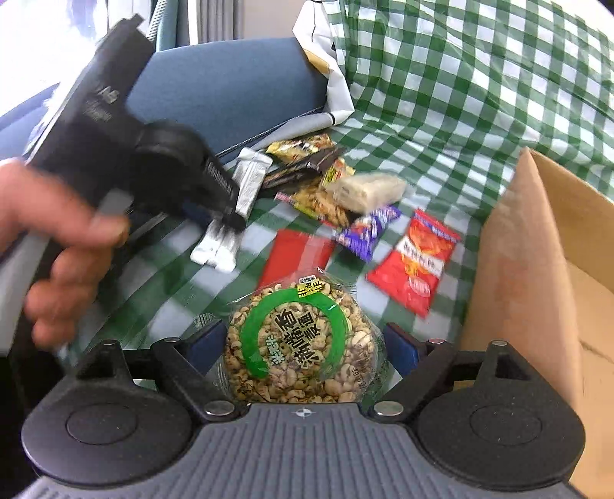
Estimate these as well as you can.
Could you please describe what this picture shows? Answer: A black and grey gripper holds a round, clear-wrapped snack with a green ring on its label above a green and white checked cloth, with more small packets behind it, a hand holding a dark device on the left and an open box on the right.
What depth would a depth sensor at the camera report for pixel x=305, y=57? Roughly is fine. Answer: 40 cm
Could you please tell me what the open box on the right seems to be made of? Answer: Brown cardboard
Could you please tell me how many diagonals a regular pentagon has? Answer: A regular pentagon has five diagonals.
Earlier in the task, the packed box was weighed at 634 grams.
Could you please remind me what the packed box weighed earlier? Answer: 634 grams
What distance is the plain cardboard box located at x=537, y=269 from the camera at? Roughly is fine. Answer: 13 cm
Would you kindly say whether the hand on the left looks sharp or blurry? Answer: The hand on the left looks blurry.
